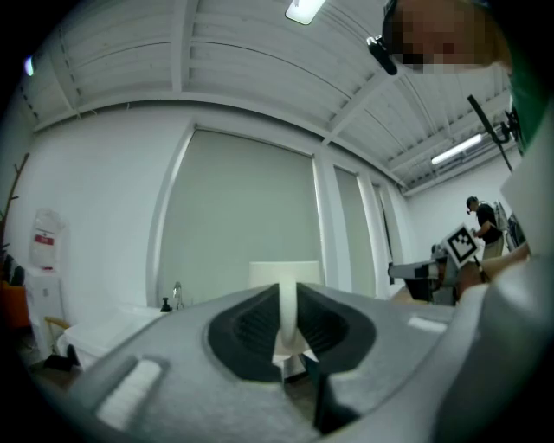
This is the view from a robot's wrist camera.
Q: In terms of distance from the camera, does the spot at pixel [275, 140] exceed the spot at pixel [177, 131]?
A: yep
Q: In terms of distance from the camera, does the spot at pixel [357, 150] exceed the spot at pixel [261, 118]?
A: yep
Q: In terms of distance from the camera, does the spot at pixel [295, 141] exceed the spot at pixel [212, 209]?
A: yep
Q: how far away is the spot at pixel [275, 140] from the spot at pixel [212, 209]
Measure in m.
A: 1.32
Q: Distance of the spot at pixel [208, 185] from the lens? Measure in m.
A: 1.20
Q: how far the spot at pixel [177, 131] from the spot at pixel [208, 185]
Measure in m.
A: 0.75
